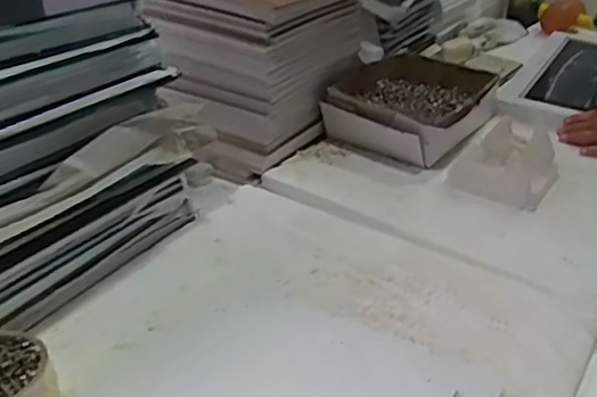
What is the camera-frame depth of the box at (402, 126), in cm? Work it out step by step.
Opposite edges: (326, 88), (481, 125)
Actual size across the line of sight ≈ 21.8 cm
Size in pixels = √((481 - 326)² + (125 - 88)²) = 159 px
Focal length ≈ 680 px
Depth = focal length × actual size / size in pixels = 680 × 21.8 / 159 = 93.2 cm
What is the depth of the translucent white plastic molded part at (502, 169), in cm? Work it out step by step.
Opposite edges: (464, 150), (557, 179)
Actual size across the line of sight ≈ 11.6 cm
Size in pixels = √((557 - 464)² + (179 - 150)²) = 97 px
Depth = focal length × actual size / size in pixels = 680 × 11.6 / 97 = 81.3 cm
